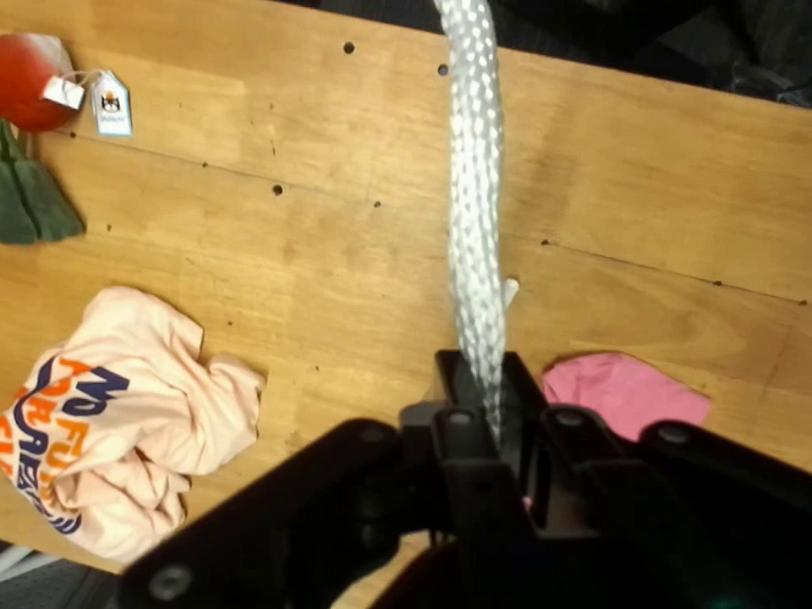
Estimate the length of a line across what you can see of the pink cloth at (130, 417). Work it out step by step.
Actual size: about 20.9 cm
Opposite edges: (43, 515), (201, 338)
Size in the image = sqrt((201 - 43)^2 + (515 - 338)^2) = 237 px
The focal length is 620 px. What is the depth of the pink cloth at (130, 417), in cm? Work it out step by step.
Depth = focal length * actual size / size in the image = 620 * 20.9 / 237 = 54.7 cm
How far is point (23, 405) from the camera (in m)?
0.58
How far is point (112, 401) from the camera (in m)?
0.57
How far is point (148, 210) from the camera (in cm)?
58.5
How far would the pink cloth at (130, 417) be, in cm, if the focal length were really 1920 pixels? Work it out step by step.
Depth = focal length * actual size / size in the image = 1920 * 20.9 / 237 = 169.3 cm
